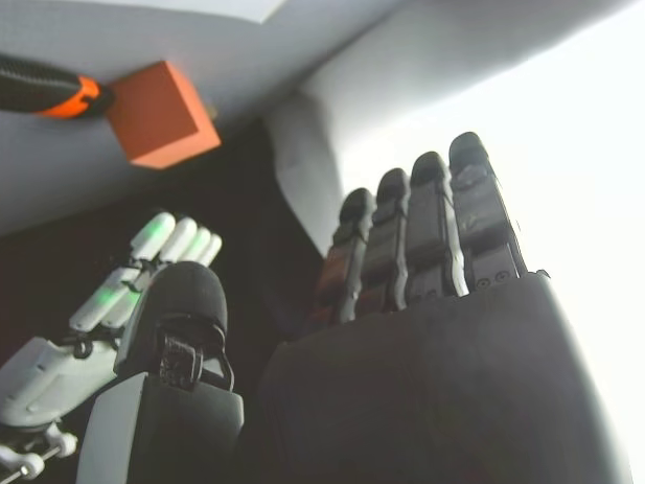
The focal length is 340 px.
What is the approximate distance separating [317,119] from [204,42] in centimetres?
19.1

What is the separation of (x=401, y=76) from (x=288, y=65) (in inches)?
5.05

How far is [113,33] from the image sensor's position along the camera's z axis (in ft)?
0.740

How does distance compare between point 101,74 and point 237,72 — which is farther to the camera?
point 237,72

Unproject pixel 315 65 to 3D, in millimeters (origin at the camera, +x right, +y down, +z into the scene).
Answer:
(-8, -215, 433)

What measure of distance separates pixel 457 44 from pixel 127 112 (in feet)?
0.985

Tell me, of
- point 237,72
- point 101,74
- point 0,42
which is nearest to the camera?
point 0,42

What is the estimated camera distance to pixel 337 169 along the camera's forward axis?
0.462 m

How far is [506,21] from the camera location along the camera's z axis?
30.0cm

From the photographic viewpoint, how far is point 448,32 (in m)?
0.331

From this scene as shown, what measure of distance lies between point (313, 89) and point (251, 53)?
124 mm

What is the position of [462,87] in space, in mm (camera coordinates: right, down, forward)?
(140, -154, 341)

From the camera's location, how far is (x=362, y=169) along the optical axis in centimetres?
44.0

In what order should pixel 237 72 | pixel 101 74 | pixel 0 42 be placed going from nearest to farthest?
1. pixel 0 42
2. pixel 101 74
3. pixel 237 72

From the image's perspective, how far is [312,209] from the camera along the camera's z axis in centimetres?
51.4

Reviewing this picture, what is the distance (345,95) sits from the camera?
1.368 feet

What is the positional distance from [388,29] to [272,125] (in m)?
0.218

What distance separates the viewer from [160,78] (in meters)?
0.287

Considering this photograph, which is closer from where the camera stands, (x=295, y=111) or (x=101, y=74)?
(x=101, y=74)

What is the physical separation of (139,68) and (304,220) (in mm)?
291

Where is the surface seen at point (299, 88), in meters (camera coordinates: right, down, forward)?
(-0.029, -0.198, 0.460)

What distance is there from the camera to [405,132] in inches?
15.49
